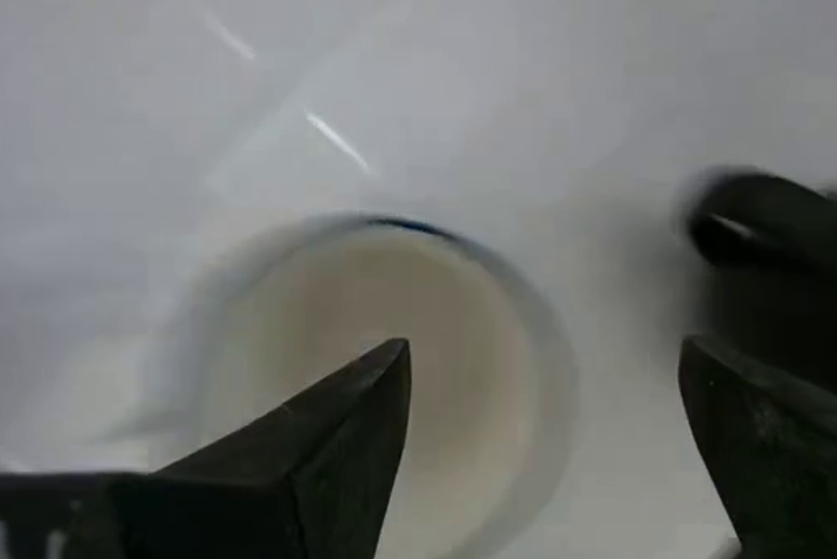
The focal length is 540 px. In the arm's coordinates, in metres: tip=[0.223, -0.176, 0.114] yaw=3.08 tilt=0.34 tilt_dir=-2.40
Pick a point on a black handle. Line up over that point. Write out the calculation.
Black handle: pixel (771, 218)
Spot straight below the gripper: (455, 290)
Gap right in the picture ≈ 0.079 m
Gap up in the picture ≈ 0.030 m
Picture right, in the arm's axes = (cos(yaw), sin(yaw)) = (cos(3.08), sin(3.08)) = (-0.998, 0.062)
Picture up, in the arm's axes = (-sin(yaw), cos(yaw)) = (-0.062, -0.998)
Move = gap right · picture right + gap up · picture up = 0.079 · (-0.998, 0.062) + 0.030 · (-0.062, -0.998) = (-0.081, -0.025) m
Goal = tip + move = (0.223, -0.176) + (-0.081, -0.025) = (0.142, -0.201) m
Length of the move = √((-0.081)² + (-0.025)²) = 0.085 m
Lined up to begin with (within 0.02 m)? 0.085 ≥ 0.02, so no
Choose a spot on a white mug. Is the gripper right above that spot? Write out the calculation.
White mug: pixel (442, 375)
Spot straight below the gripper: (455, 290)
Gap right in the picture ≈ -0.006 m
Gap up in the picture ≈ -0.034 m
Picture right, in the arm's axes = (cos(yaw), sin(yaw)) = (cos(3.08), sin(3.08)) = (-0.998, 0.062)
Picture up, in the arm's axes = (-sin(yaw), cos(yaw)) = (-0.062, -0.998)
Move = gap right · picture right + gap up · picture up = -0.006 · (-0.998, 0.062) + (-0.034) · (-0.062, -0.998) = (0.008, 0.034) m
Goal = tip + move = (0.223, -0.176) + (0.008, 0.034) = (0.231, -0.142) m
Length of the move = √(0.008² + 0.034²) = 0.035 m
Lined up (within 0.02 m)? 0.035 ≥ 0.02, so no
